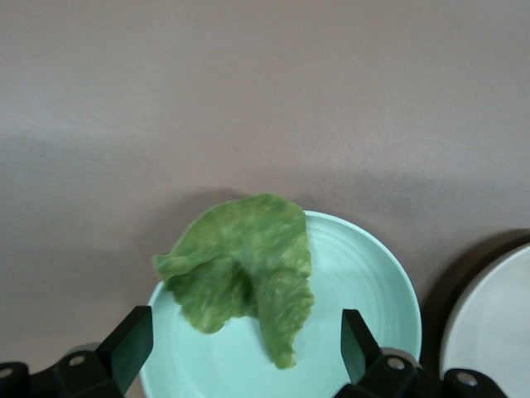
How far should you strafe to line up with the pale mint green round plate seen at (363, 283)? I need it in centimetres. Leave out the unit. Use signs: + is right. 8
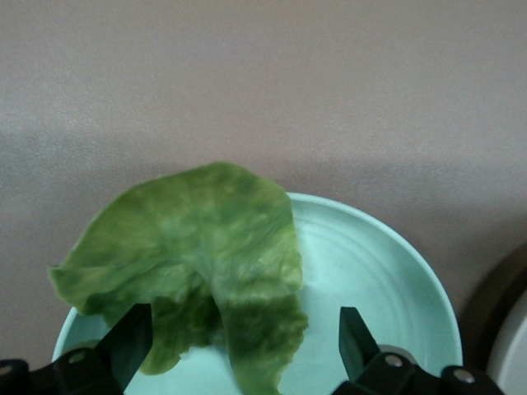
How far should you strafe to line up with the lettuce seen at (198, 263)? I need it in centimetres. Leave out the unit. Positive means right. -2
